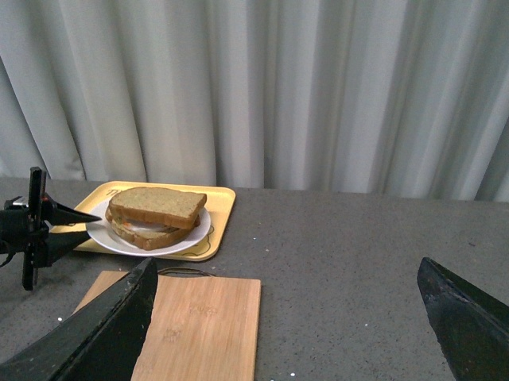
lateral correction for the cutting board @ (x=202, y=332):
left
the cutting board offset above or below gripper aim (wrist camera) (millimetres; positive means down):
+259
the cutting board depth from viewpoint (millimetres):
372
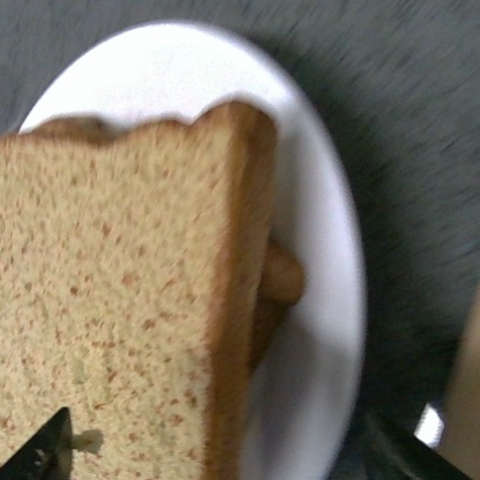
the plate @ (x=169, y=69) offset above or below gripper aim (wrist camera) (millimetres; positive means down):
-46
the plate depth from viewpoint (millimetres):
193
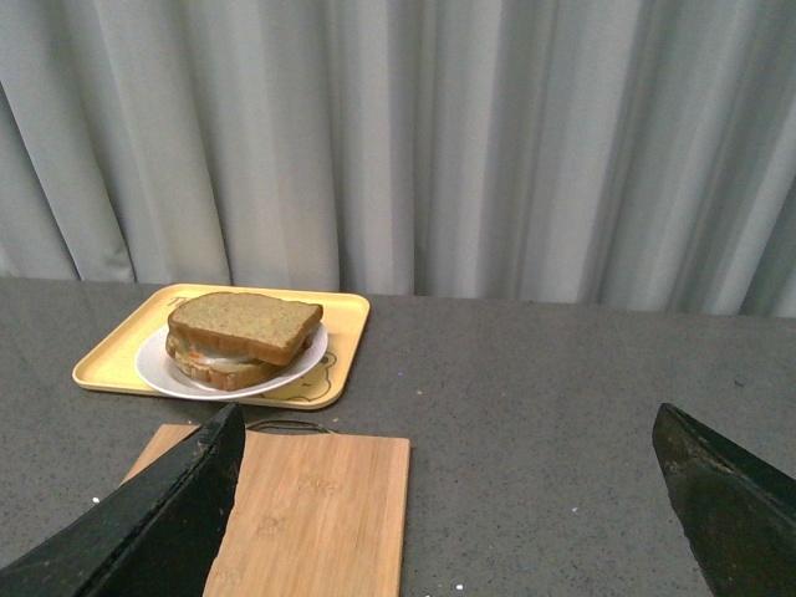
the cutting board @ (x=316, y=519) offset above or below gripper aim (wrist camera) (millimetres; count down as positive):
+261
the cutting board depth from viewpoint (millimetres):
377
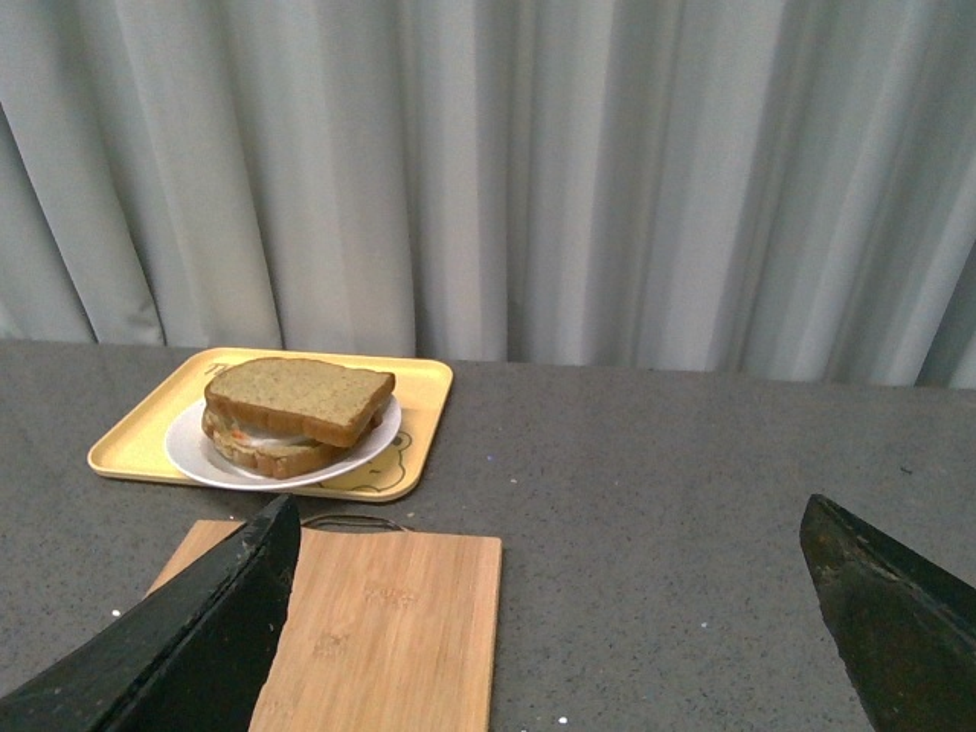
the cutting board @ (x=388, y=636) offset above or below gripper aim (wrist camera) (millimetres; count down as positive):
+261
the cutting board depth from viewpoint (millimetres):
376
